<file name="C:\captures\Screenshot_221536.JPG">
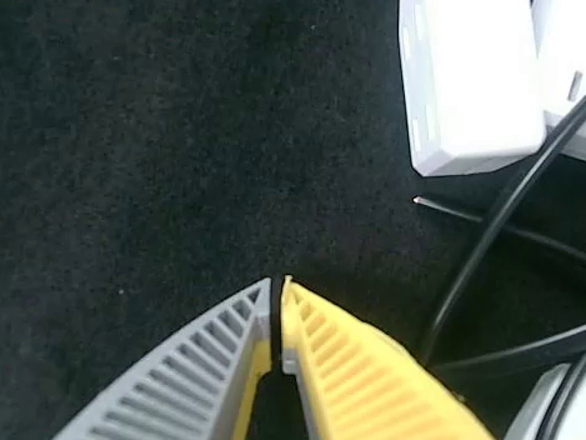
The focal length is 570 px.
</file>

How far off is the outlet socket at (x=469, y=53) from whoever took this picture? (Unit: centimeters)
Its depth is about 10.4 cm.
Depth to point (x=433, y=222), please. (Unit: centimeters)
12.9 cm.
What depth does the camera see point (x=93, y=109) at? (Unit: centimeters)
Around 12.8 cm.
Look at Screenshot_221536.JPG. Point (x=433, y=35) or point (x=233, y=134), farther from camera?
That's point (x=233, y=134).
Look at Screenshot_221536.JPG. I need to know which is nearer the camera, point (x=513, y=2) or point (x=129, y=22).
point (x=513, y=2)
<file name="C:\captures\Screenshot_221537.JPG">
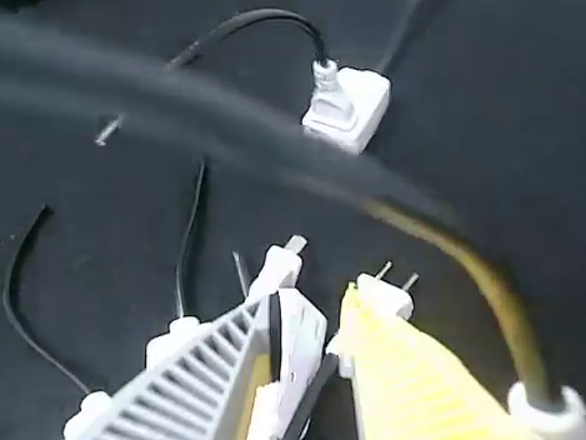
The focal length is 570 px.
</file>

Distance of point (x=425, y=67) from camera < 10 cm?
No.
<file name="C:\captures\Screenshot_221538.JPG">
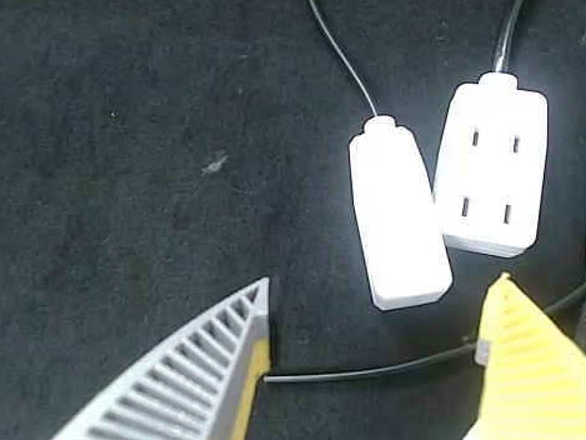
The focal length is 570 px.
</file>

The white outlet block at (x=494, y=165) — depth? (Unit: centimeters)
Around 15.8 cm.
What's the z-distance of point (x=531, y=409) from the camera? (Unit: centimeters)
Its depth is about 9.2 cm.
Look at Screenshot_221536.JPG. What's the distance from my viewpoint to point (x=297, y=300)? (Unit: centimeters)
It's about 11.8 cm away.
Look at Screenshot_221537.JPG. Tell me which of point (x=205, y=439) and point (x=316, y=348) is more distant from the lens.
Point (x=316, y=348), it's more distant.
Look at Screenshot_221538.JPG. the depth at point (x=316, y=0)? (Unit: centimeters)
19.4 cm, roughly.
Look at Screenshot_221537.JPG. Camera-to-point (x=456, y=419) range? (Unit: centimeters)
Point (x=456, y=419) sits about 8.5 cm away.
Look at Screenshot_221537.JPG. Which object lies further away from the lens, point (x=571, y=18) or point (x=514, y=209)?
point (x=571, y=18)
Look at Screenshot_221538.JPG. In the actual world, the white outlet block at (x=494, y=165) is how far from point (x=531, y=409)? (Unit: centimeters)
~8.2 cm
